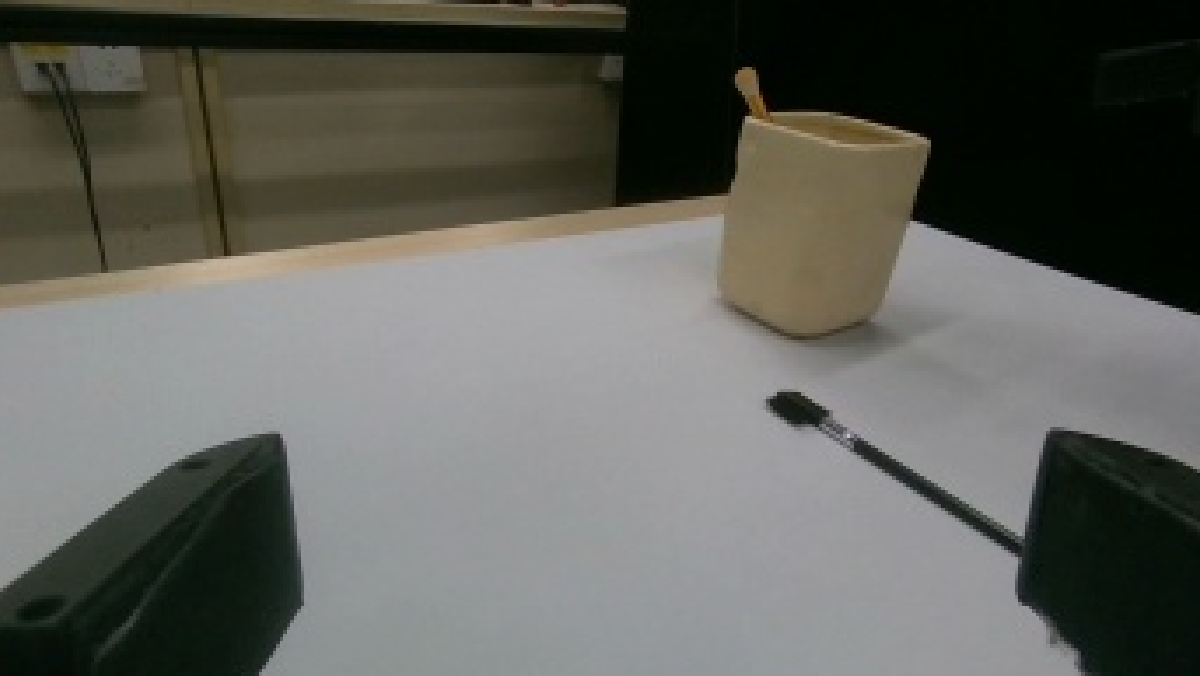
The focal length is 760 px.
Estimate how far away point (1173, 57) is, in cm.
34.4
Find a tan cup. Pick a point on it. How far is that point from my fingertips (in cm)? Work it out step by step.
Where the fingertips would meet: at (646, 460), depth ≈ 11.4 cm
Tan cup: at (830, 169), depth ≈ 38.6 cm
Forward = object depth - fingertip depth = 38.6 - 11.4 = 27.2 cm
Right of the fingertips ≈ 11.7 cm
Down from the fingertips ≈ -13.0 cm
Total distance = √(forward² + right² + down²) = √(27.2² + 11.7² + (-13.0)²) = 32.3 cm
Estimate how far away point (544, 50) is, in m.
1.279
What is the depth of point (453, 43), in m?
1.189
